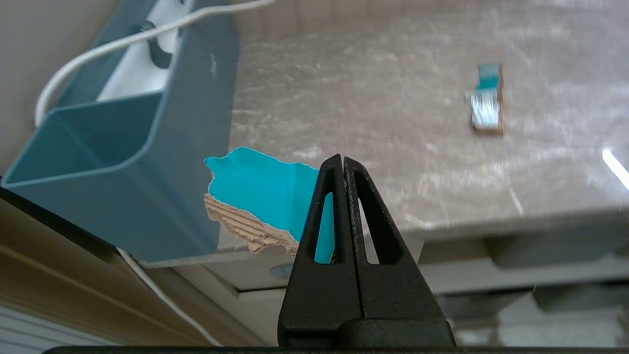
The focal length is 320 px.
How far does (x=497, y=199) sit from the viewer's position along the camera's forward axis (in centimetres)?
38.0

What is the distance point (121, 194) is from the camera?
26.7 centimetres

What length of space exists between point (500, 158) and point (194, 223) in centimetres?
38.6

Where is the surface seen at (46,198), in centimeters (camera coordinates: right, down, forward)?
(-22.0, 1.4, 26.1)

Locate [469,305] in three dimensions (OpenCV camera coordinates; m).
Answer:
(0.423, 0.336, 0.862)

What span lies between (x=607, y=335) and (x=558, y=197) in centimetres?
100.5

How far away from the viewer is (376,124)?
481mm

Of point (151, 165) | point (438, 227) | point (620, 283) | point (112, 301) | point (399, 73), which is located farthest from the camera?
point (620, 283)

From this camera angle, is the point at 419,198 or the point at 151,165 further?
the point at 419,198

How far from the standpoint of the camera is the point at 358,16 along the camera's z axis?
671 mm

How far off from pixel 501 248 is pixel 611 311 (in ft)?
2.265

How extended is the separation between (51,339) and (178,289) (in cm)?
17.8

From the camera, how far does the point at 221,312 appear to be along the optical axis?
700 millimetres

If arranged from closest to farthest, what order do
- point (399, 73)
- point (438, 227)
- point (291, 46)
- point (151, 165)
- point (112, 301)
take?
point (151, 165)
point (438, 227)
point (112, 301)
point (399, 73)
point (291, 46)

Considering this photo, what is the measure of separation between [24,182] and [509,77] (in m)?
0.629

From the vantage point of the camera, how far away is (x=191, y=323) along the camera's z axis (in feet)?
1.846

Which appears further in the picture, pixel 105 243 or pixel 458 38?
pixel 458 38

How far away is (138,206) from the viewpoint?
282mm

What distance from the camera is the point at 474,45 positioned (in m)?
0.582

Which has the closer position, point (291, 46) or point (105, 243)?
point (105, 243)

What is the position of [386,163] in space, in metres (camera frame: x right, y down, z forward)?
(0.099, -0.024, 0.432)

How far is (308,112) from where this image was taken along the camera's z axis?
20.28 inches

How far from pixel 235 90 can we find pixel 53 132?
31.8 centimetres
